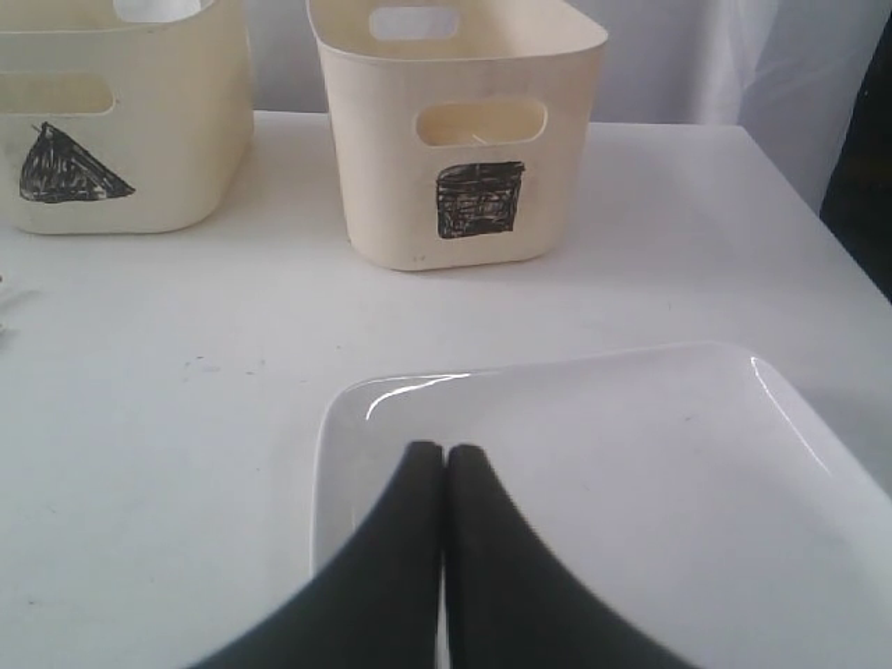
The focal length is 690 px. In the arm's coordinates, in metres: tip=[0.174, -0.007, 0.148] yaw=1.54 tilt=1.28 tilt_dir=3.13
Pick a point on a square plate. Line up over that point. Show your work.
Square plate: at (676, 473)
Spot straight below the gripper: below the image
Offset right in the image ≈ 0.108 m
Offset up in the image ≈ 0.141 m
Image right, in the arm's axes = (cos(yaw), sin(yaw)) = (cos(1.54), sin(1.54)) = (0.031, 1.000)
Image up, in the arm's axes = (-sin(yaw), cos(yaw)) = (-1.000, 0.031)
Move = offset right × image right + offset up × image up = 0.108 × (0.031, 1.000) + 0.141 × (-1.000, 0.031) = (-0.138, 0.112) m
New position = tip + move = (0.174, -0.007) + (-0.138, 0.112) = (0.036, 0.105) m
Length of the move = √((-0.138)² + 0.112²) = 0.178 m
Lined up already (within 0.02 m)? 0.178 ≥ 0.02, so no
